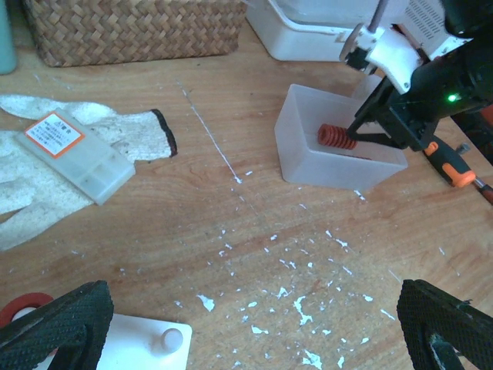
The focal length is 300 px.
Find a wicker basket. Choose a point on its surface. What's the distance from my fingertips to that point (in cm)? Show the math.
Where the fingertips would meet: pixel (253, 294), depth ≈ 9.5 cm
Wicker basket: pixel (131, 28), depth ≈ 34.7 cm
Forward = object depth − fingertip depth = 34.7 − 9.5 = 25.2 cm
Right of the fingertips ≈ -14.1 cm
Down from the fingertips ≈ -22.1 cm
Straight-line distance = √(forward² + right² + down²) = √(25.2² + (-14.1)² + (-22.1)²) = 36.4 cm
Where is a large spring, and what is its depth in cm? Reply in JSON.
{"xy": [337, 137], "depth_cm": 41.9}
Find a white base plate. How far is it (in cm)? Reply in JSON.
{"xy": [146, 339], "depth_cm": 22.7}
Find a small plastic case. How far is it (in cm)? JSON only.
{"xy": [77, 154], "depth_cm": 27.5}
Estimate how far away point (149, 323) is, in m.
0.23
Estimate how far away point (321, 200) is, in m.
0.38
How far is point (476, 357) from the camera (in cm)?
6.2
